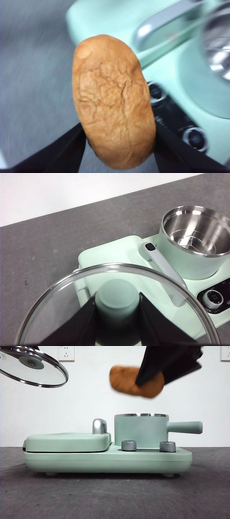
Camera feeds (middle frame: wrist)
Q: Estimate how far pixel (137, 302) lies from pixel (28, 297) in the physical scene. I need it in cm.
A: ~38.6 centimetres
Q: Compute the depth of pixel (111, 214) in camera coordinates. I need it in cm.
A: 61.1 centimetres or so.
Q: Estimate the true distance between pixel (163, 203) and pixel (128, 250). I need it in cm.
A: It's about 36.8 centimetres.
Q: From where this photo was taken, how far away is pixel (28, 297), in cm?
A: Depth: 40.2 centimetres.
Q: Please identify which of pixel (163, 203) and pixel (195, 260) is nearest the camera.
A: Going with pixel (195, 260).
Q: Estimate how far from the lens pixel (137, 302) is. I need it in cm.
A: Depth: 10.2 centimetres.
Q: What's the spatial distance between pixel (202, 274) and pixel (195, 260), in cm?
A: roughly 5.3 centimetres
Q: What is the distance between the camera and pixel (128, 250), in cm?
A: Roughly 38.1 centimetres.
